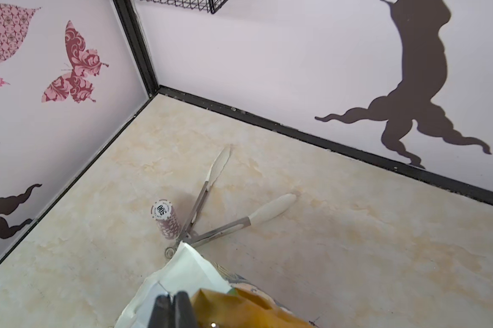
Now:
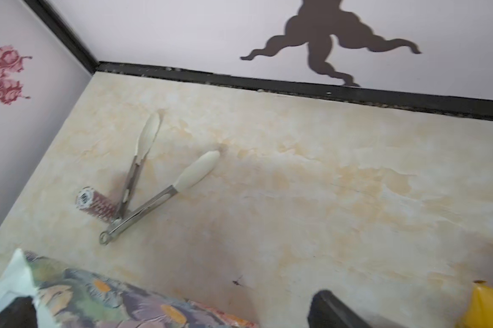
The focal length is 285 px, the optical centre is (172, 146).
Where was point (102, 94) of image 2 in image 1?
[165, 116]
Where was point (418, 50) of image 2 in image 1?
[489, 151]
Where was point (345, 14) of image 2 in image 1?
[433, 106]
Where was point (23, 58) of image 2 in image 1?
[101, 64]
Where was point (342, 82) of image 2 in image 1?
[409, 161]
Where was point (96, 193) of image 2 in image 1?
[172, 208]
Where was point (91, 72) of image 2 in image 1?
[151, 92]
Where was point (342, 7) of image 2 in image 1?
[433, 101]
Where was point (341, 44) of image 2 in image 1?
[419, 129]
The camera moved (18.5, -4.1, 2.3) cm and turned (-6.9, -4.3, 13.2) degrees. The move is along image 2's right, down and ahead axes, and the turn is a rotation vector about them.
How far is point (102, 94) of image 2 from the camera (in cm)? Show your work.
Same point in image 1: (165, 116)
Lens distortion: small
With the camera's turn undone = (165, 116) rotated by (6.9, 4.3, -13.2) degrees = (176, 81)
Parallax in x = 176 - 102 = 74 px
Pixels from centre = 176 - 172 = 4 px
Depth = (focal length * move right - pixels from centre * move ahead) / parallax = (285 * 18.5 - 4 * 2.3) / 74 = (5272.5 - 9.2) / 74 = 5263.3 / 74 = 71.1 cm
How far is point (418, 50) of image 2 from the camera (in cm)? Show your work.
Same point in image 1: (489, 151)
Lens distortion: small, but non-square pixels can throw off triangulation
Estimated depth ≈ 37.2 cm
